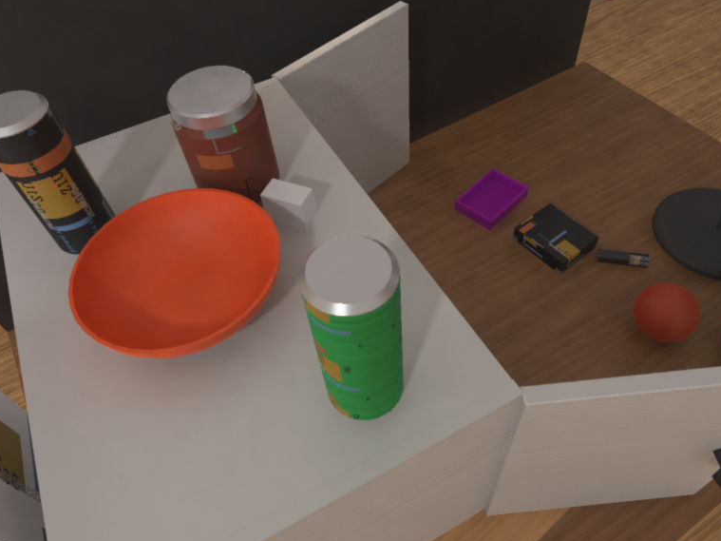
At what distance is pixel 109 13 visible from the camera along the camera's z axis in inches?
24.29

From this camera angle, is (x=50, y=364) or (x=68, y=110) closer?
(x=50, y=364)

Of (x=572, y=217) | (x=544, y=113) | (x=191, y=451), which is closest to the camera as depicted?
(x=191, y=451)

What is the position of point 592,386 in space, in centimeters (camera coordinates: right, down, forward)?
(15.8, 7.9, 38.6)

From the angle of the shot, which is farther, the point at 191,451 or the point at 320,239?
the point at 320,239

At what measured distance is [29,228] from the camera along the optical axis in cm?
52.1

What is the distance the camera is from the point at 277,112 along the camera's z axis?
0.603m

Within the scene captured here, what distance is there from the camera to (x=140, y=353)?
0.378 meters

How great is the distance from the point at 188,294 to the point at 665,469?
1.470 ft

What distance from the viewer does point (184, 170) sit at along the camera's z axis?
0.556m

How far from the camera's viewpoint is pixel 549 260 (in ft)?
2.548

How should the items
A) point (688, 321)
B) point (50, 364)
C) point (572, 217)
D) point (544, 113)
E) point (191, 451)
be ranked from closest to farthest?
point (191, 451) → point (50, 364) → point (688, 321) → point (572, 217) → point (544, 113)

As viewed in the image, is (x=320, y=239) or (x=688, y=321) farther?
(x=688, y=321)

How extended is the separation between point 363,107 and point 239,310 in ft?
1.417

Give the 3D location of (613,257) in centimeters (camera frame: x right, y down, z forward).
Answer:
(34.3, -1.8, 76.7)

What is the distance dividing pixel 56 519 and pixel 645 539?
20.91 inches

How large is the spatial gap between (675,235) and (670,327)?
18.7 cm

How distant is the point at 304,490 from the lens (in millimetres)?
358

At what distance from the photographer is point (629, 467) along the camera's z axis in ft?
1.644

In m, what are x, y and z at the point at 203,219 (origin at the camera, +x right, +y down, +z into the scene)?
(-0.133, -0.044, 0.484)

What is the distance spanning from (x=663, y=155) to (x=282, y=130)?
0.653 meters

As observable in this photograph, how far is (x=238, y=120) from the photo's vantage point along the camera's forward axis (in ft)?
1.472

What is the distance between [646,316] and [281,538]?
1.678 ft
